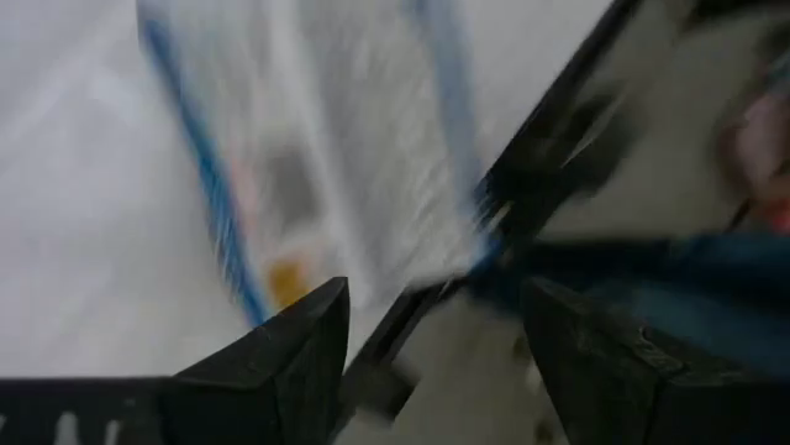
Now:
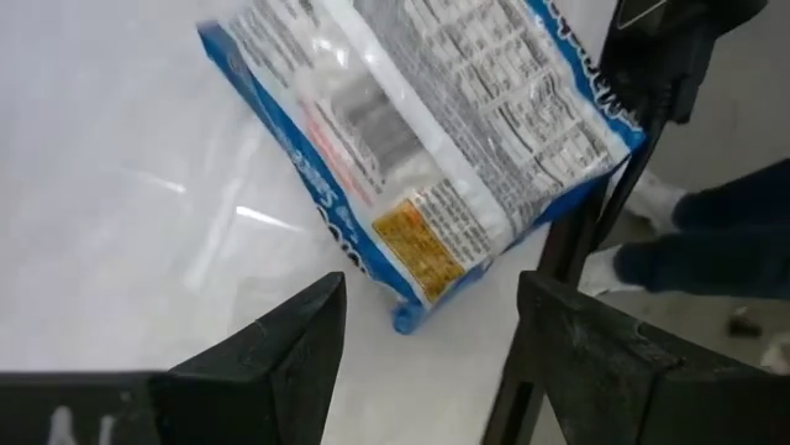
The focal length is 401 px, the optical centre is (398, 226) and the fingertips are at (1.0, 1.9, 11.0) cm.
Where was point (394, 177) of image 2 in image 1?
[292, 234]
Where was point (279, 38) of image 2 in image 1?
[224, 89]
